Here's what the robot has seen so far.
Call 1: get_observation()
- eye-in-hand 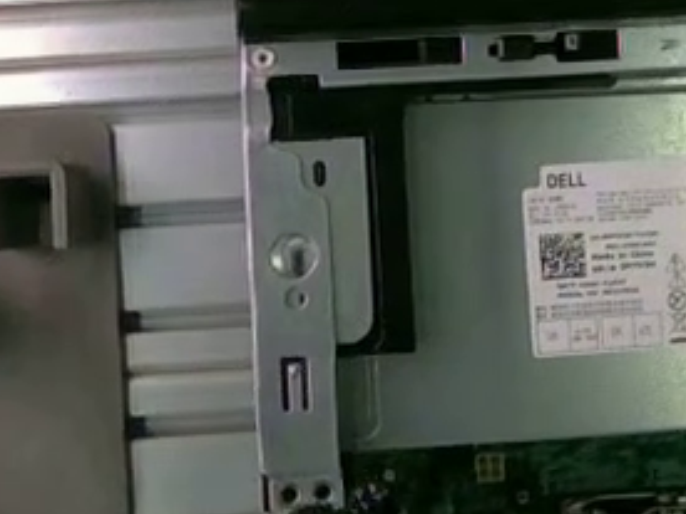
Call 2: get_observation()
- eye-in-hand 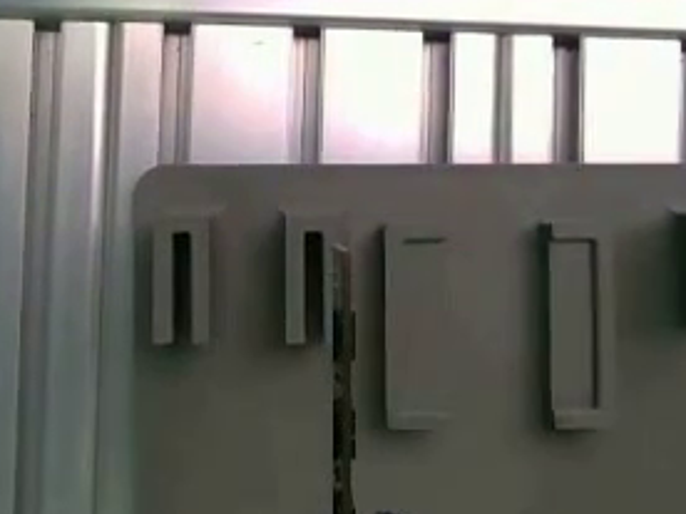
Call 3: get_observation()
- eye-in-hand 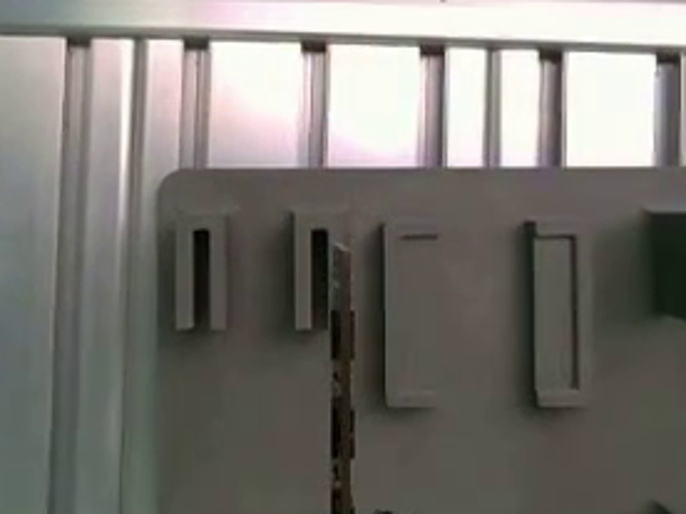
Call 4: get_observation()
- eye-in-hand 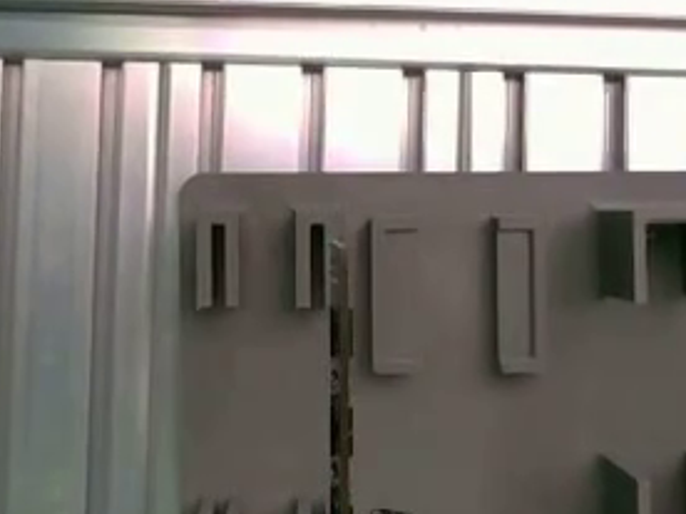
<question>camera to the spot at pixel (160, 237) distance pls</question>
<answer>Depth: 38.1 cm.</answer>
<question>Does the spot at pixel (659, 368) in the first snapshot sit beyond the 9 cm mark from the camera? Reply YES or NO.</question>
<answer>YES</answer>
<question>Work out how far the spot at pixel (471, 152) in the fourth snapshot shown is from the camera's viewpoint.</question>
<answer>Somewhere near 38.7 cm.</answer>
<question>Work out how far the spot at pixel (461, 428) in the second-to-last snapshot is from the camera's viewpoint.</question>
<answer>It's roughly 32.7 cm from the lens.</answer>
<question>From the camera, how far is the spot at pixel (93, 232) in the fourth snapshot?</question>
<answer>It's about 38.0 cm away.</answer>
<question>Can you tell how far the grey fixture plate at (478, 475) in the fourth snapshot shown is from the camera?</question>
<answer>I'd say 38.8 cm.</answer>
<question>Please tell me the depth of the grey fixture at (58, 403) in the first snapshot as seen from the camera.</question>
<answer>Depth: 36.8 cm.</answer>
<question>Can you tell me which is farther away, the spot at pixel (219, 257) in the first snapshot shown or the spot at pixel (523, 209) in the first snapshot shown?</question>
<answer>The spot at pixel (219, 257) in the first snapshot shown is further.</answer>
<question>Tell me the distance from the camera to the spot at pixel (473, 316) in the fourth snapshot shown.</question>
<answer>It's 38.3 cm away.</answer>
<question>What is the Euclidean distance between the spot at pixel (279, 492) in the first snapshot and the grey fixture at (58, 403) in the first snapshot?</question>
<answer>Roughly 18.5 cm in a straight line.</answer>
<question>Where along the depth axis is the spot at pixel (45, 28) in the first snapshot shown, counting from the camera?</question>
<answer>36.3 cm.</answer>
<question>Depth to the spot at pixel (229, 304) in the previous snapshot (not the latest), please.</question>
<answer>That's 32.0 cm.</answer>
